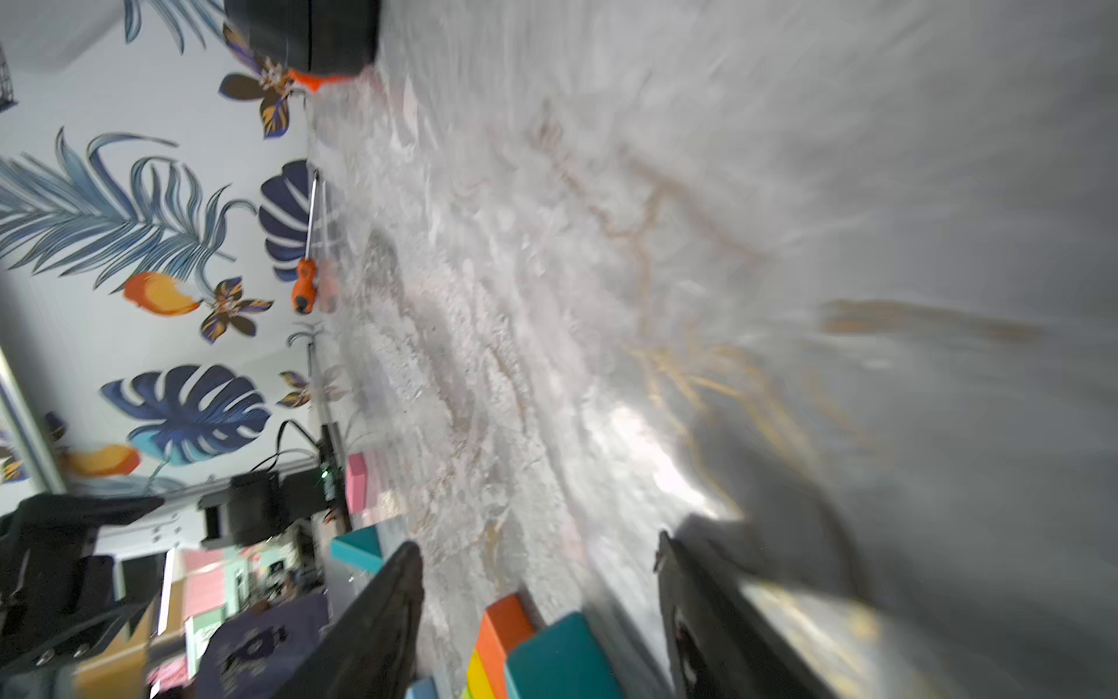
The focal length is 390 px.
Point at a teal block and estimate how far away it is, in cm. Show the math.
Location: (556, 666)
Edges: (509, 655), (604, 655)
Span in pixels = 604 - 509 = 95 px
Real span ≈ 2.9 cm
Depth = focal length · real span / span in pixels = 390 · 2.9 / 95 = 11.9 cm
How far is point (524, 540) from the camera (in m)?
0.150
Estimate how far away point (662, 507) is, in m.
0.096
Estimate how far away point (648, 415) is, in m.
0.097
